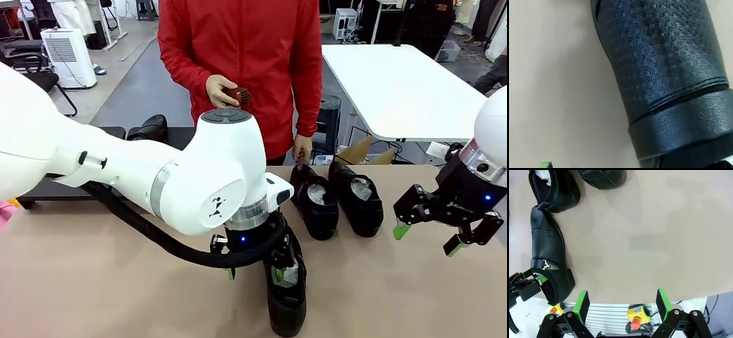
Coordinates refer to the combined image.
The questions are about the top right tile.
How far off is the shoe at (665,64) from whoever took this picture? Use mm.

Looks like 107 mm.

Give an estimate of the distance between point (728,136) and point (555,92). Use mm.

133 mm or so.

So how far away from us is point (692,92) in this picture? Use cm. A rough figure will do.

Roughly 10 cm.

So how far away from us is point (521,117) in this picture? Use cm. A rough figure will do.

17 cm from the camera.

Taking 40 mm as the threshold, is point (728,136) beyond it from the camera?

Yes

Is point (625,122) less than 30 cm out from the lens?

Yes

